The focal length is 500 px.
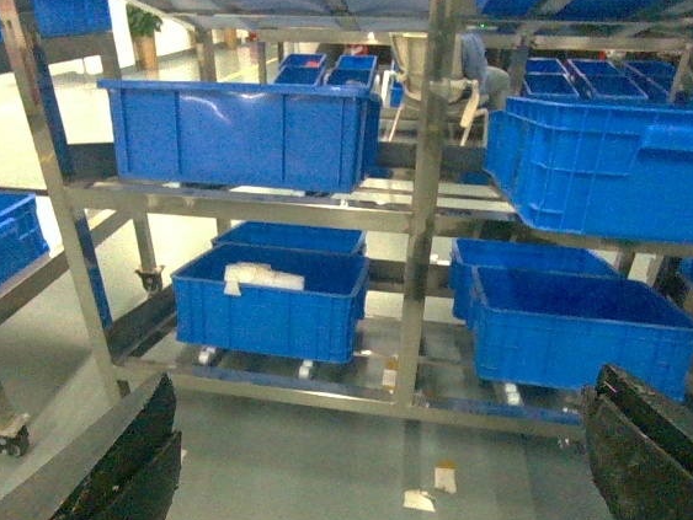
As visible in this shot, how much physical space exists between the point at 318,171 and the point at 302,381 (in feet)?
1.52

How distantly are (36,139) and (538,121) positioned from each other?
2.662 feet

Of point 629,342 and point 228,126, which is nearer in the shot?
point 228,126

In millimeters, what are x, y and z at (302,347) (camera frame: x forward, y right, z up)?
(1100, -99, -195)

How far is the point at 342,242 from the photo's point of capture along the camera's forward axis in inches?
59.46

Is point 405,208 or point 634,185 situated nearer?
point 634,185

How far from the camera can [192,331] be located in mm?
1134

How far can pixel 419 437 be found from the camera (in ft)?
4.13

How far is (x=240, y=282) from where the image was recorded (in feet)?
3.54

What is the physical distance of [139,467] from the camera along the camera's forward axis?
0.08 meters

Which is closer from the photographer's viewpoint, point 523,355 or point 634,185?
point 634,185

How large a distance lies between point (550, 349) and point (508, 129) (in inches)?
17.85

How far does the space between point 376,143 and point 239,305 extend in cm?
46.2

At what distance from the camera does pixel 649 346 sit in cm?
97.8

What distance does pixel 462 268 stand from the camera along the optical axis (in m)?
1.35

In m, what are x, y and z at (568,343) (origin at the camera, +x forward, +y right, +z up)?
(1.008, 0.450, -0.171)

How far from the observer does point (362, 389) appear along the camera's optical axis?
40.57 inches
